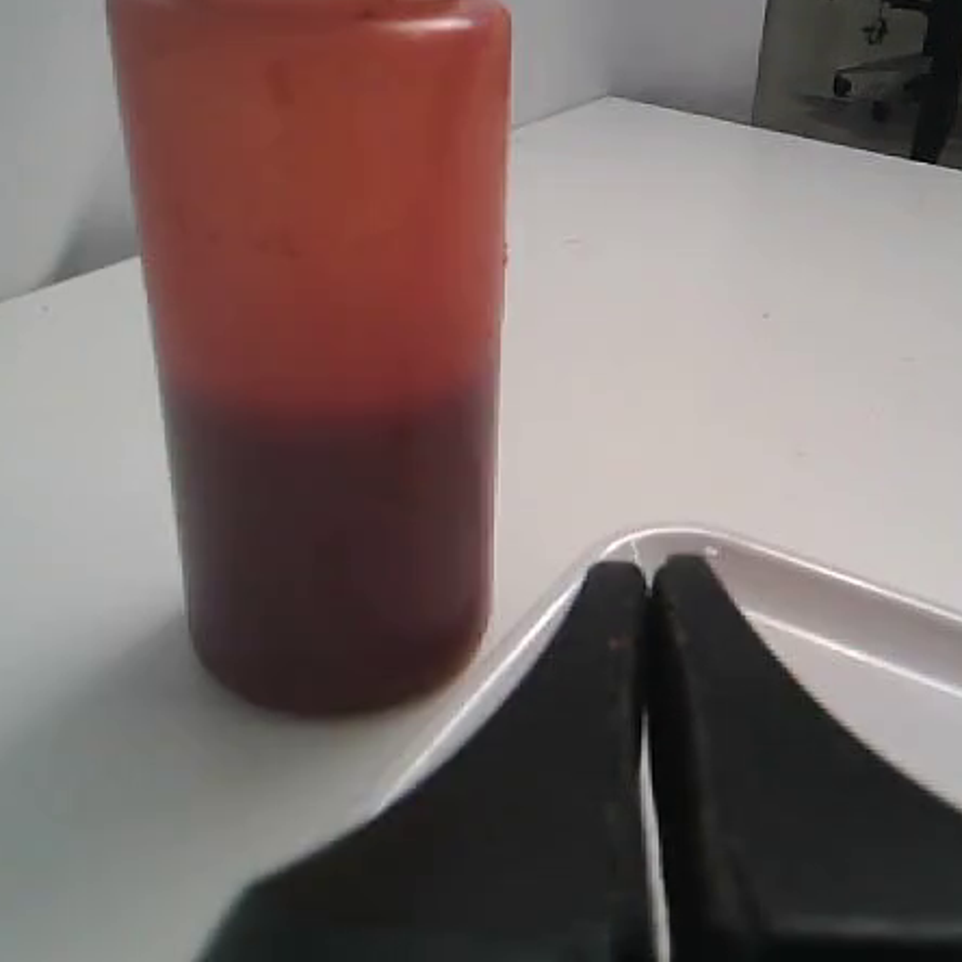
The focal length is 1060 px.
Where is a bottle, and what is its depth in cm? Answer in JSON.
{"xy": [319, 332], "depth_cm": 20.2}
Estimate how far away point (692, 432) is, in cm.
36.8
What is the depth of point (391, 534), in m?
0.226
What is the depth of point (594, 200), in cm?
57.6
